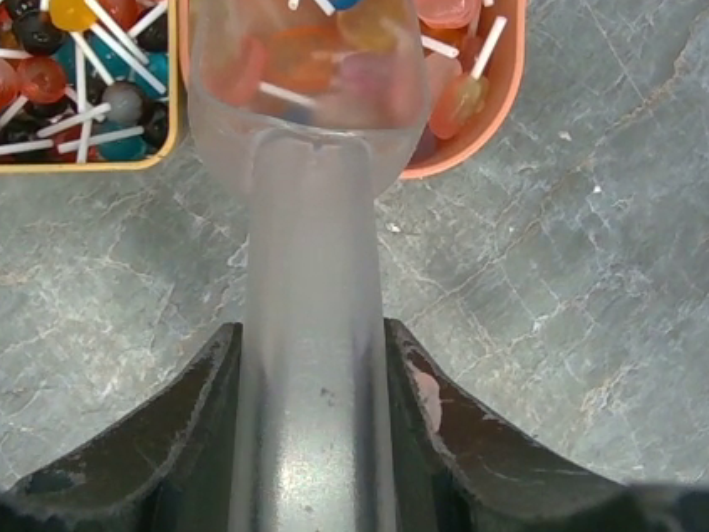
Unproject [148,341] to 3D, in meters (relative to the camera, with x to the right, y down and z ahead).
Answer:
(-0.073, 0.027, 0.254)

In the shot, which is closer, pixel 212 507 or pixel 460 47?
pixel 212 507

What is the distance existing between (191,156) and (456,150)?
0.090 meters

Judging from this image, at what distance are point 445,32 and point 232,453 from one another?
0.165 m

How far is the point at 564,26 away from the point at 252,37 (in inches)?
5.33

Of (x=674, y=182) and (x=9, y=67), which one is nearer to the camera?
(x=9, y=67)

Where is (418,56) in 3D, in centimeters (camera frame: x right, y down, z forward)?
(1.6, -5.5, 18.9)

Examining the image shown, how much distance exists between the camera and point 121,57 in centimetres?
22.0

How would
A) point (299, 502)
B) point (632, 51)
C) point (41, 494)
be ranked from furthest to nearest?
point (632, 51), point (299, 502), point (41, 494)

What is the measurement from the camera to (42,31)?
0.206m

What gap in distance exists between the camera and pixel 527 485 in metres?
0.072

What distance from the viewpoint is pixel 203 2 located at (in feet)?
0.642

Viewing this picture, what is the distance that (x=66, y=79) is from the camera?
217 mm

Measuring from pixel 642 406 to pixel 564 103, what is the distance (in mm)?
126

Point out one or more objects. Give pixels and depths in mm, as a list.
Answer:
- translucent scoop (310, 264): 131 mm

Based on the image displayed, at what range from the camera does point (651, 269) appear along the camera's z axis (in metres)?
0.288

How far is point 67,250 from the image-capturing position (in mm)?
243

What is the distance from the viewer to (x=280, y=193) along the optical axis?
0.469 ft
